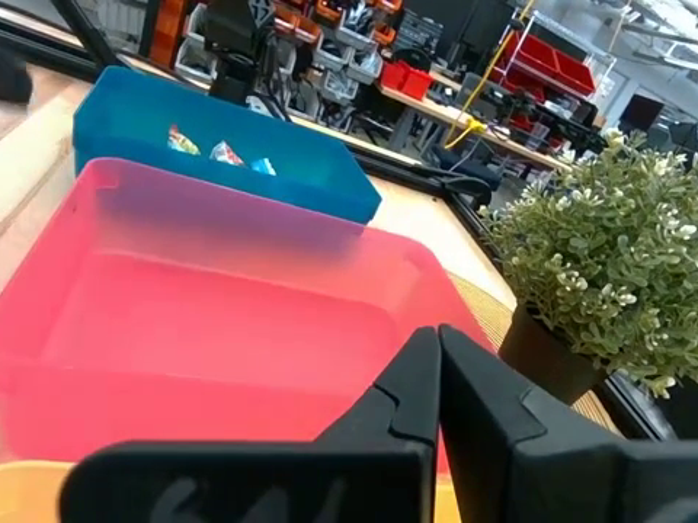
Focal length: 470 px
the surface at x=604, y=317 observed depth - 26.4 cm
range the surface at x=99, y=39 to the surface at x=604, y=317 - 63.4 cm
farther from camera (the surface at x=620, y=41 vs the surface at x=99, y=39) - The surface at x=620, y=41
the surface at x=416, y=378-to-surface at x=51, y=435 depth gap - 12.8 cm
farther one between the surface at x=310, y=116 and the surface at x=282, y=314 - The surface at x=310, y=116
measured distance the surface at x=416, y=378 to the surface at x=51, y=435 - 19.2 cm
